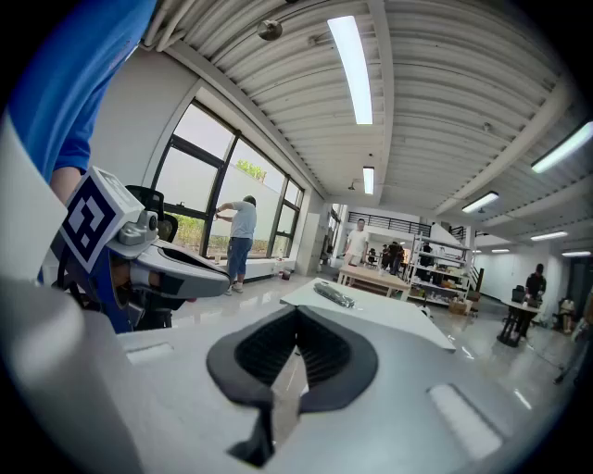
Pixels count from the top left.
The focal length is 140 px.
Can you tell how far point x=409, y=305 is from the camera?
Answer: 0.77 m
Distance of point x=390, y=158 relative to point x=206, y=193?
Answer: 3.31 m
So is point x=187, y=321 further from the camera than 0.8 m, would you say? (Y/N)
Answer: Y
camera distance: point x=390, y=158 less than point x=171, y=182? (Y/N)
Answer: N
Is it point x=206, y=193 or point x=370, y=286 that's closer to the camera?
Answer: point x=206, y=193
